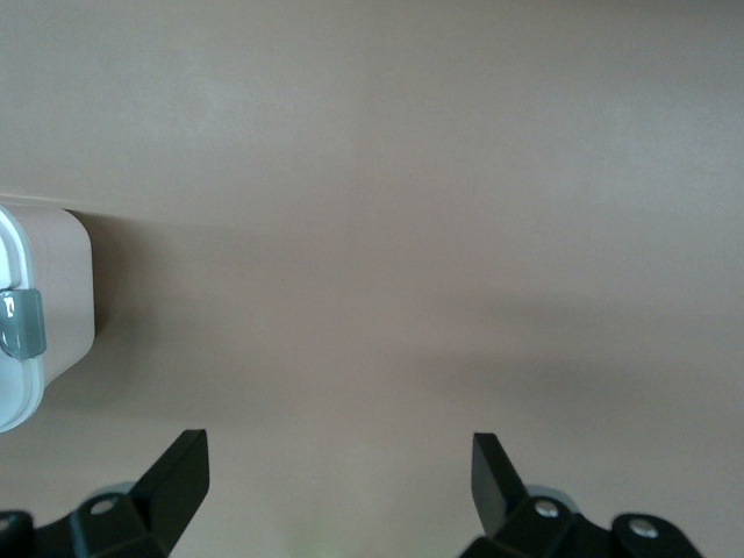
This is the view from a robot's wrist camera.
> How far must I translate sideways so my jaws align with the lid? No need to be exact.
Left: 314 mm
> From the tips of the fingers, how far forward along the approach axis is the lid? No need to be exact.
Roughly 253 mm
